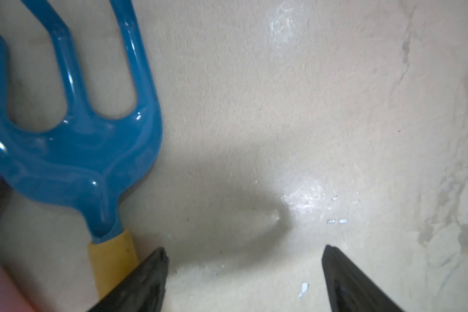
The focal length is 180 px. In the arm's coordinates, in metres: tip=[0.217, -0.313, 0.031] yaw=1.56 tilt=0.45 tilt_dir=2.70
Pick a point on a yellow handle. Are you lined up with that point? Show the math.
Yellow handle: at (112, 261)
Going straight down, the gripper lands at: (243, 242)
Gap right in the image ≈ -0.064 m
Gap up in the image ≈ 0.005 m (as if seen from straight overhead; perspective puts the point's pixel below the landing spot)
Image right, in the arm's axes = (cos(yaw), sin(yaw)) = (cos(1.56), sin(1.56)) = (0.011, 1.000)
Image up, in the arm's axes = (-sin(yaw), cos(yaw)) = (-1.000, 0.011)
Move = gap right × image right + gap up × image up = -0.064 × (0.011, 1.000) + 0.005 × (-1.000, 0.011) = (-0.006, -0.064) m
Goal = tip + move = (0.217, -0.313) + (-0.006, -0.064) = (0.211, -0.377) m
Distance to move = √((-0.006)² + (-0.064)²) = 0.064 m
Lined up (within 0.02 m)? 0.064 ≥ 0.02, so no
